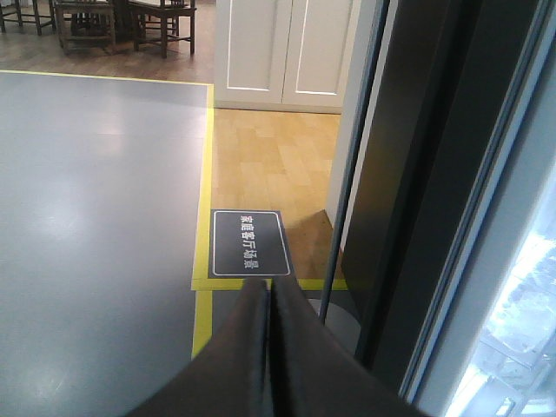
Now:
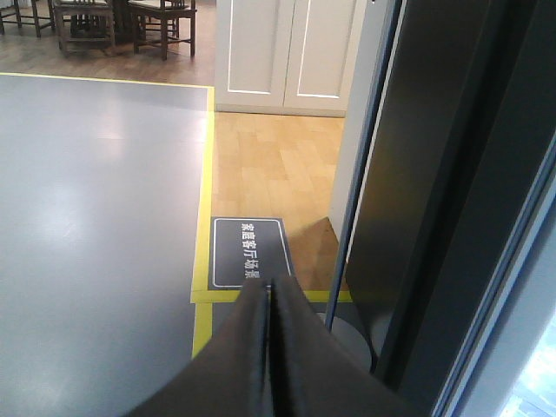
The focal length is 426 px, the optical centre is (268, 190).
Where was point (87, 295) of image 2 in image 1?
[91, 283]
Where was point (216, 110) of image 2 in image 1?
[216, 107]
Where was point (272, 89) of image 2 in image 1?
[271, 86]
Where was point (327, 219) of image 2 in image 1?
[323, 211]
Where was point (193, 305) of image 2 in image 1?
[193, 292]
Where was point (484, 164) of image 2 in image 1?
[447, 135]
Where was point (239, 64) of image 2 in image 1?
[238, 62]
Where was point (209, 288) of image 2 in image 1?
[209, 277]
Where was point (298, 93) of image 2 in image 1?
[296, 90]
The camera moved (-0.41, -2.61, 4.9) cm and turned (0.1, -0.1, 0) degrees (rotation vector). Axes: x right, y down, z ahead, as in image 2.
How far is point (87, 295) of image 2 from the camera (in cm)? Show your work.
Same point in image 1: (91, 283)
Lens distortion: small
With the camera's turn undone = (91, 283) rotated by (-0.1, 0.1, 0) degrees = (92, 284)
Disparity in y = 284 − 295 = -11 px
Pixels from centre = 284 − 190 = 94 px
Depth = (focal length × move down − pixels from centre × move ahead) / disparity = (426 × (-2.61) − 94 × 4.9) / (-11) = (-1111.86 − 460.6) / (-11) = -1572.46 / (-11) = 143.0 cm
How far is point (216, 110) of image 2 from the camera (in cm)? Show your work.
Same point in image 1: (216, 107)
Lens distortion: small
With the camera's turn undone = (216, 107) rotated by (-0.1, 0.1, 0) degrees = (217, 108)
Disparity in y = 108 − 110 = -2 px, too small to triangulate
Depth ≈ 310.5 cm
